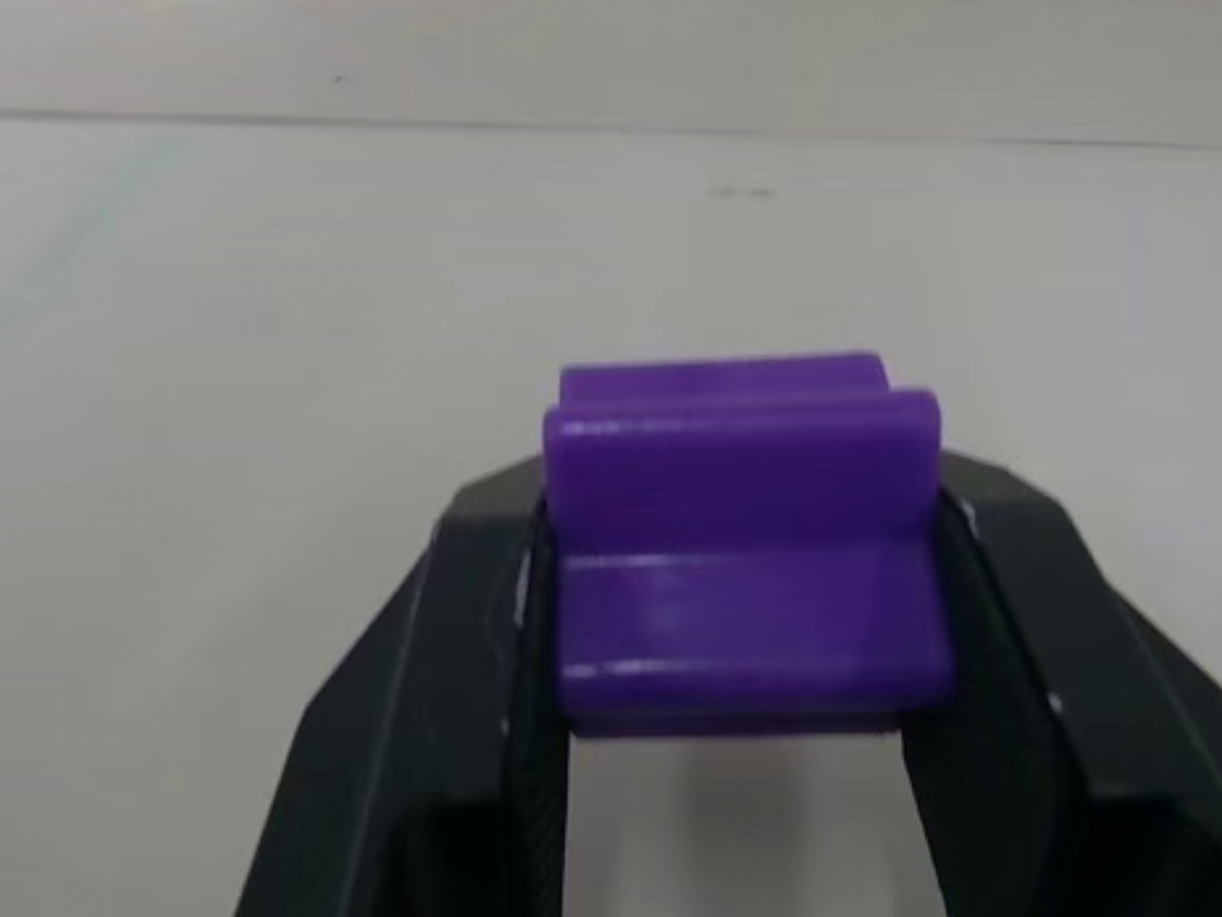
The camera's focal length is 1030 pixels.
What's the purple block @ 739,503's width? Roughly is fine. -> 1 in.
